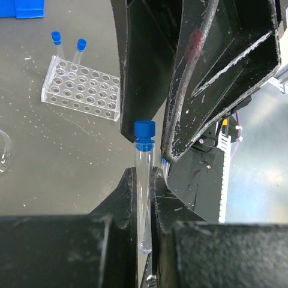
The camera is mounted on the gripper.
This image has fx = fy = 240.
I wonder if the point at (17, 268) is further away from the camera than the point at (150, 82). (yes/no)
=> no
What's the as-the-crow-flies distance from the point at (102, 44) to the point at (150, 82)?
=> 40.6 centimetres
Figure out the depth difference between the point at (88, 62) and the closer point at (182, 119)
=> 35.0 centimetres
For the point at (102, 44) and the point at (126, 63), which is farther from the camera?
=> the point at (102, 44)
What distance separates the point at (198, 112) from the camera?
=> 12.1 centimetres
